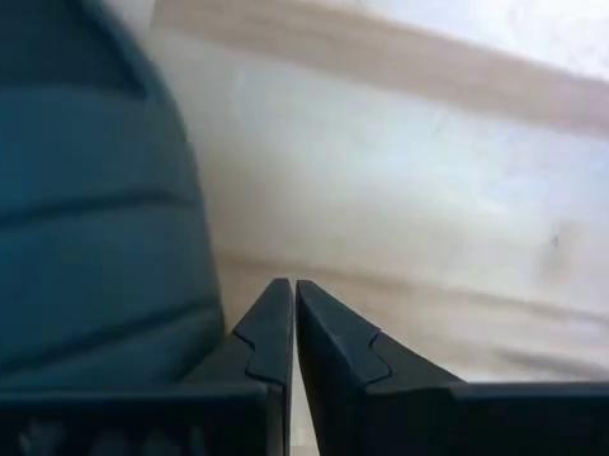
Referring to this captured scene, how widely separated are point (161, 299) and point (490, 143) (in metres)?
0.112

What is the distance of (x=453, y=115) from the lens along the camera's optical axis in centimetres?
13.2

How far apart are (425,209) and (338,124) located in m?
0.038

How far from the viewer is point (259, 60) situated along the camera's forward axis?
0.390 ft

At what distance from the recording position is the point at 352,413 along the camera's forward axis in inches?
2.63

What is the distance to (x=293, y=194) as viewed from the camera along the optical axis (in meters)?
0.124

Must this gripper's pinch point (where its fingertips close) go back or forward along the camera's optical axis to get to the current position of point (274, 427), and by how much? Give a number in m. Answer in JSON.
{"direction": "back", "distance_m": 0.074}

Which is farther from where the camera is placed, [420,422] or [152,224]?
[152,224]

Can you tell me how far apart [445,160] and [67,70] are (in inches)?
4.51

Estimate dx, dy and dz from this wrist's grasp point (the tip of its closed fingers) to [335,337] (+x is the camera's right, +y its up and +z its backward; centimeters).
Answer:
(0.6, -0.1, 3.4)

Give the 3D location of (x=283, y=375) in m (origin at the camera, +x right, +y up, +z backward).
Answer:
(-0.003, -0.022, -0.062)

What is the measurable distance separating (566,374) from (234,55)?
5.94 inches

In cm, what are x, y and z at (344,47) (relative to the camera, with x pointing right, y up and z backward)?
(1.1, 5.3, -12.3)

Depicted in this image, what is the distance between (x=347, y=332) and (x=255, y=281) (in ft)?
0.172

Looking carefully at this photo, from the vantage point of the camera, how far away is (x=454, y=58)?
13.0 cm

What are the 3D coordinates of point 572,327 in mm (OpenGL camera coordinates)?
(90, -33, -148)

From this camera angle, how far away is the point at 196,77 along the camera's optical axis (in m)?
0.116

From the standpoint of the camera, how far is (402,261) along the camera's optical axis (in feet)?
0.437

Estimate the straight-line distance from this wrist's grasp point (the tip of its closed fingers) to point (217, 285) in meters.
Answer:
0.029

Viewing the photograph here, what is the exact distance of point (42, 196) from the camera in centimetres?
11.1

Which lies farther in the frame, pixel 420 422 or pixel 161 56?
pixel 161 56

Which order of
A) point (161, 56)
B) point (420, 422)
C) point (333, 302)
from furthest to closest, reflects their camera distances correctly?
point (161, 56)
point (333, 302)
point (420, 422)

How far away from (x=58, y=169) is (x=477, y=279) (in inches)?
5.22

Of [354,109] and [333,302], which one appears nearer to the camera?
[333,302]

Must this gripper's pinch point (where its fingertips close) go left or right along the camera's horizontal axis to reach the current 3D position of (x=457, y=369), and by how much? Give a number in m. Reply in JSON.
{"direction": "right", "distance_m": 0.050}

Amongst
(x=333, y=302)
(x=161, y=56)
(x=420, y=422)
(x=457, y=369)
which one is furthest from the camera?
(x=457, y=369)

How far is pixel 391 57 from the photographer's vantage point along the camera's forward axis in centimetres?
12.6
